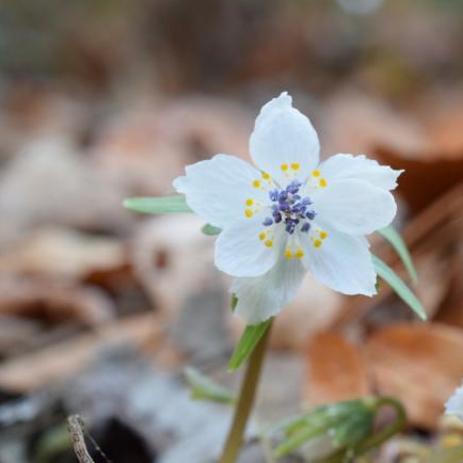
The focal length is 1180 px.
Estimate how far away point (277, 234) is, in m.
0.109
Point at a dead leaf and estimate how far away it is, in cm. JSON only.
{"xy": [424, 365], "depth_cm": 14.5}
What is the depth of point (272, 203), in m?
0.109
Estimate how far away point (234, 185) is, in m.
0.108
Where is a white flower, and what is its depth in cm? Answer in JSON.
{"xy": [290, 212], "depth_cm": 10.9}
